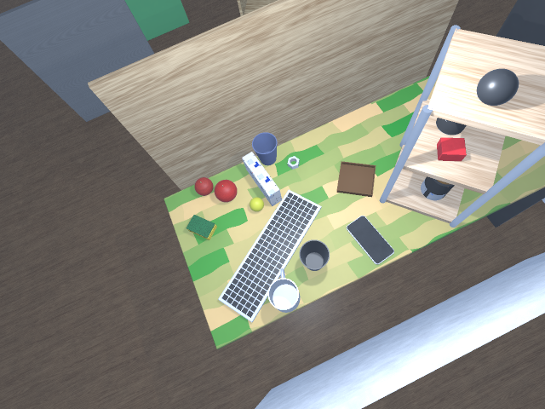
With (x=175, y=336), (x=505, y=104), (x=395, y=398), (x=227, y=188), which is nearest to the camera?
(x=505, y=104)

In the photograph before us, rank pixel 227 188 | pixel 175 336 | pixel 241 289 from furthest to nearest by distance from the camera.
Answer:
pixel 175 336 > pixel 227 188 > pixel 241 289

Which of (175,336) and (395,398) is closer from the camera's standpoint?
(395,398)

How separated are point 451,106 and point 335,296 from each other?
1.25 metres

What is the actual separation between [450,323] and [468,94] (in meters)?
0.57

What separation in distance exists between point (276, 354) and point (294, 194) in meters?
0.93

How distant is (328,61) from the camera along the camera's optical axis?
1.35 m

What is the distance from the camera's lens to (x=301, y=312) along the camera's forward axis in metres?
1.71

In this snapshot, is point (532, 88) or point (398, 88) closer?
point (532, 88)

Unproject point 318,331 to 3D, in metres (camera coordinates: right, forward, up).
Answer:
(0.234, 1.668, -0.637)

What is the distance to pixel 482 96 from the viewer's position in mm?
630

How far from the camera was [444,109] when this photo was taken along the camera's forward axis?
665 millimetres

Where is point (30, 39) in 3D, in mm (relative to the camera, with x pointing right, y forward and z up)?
(-1292, 1767, 879)

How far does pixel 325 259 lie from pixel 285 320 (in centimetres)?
81.7

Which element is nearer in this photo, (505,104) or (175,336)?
(505,104)

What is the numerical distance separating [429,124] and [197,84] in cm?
76.7

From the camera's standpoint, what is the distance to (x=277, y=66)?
1251 millimetres

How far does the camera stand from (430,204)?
1.07 meters

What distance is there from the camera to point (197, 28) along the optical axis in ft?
8.48

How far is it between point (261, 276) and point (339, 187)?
404 mm

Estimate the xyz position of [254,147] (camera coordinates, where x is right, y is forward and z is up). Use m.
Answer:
(-0.063, 1.146, 0.196)

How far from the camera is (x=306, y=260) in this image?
1.06 m

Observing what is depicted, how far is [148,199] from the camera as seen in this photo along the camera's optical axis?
6.773ft
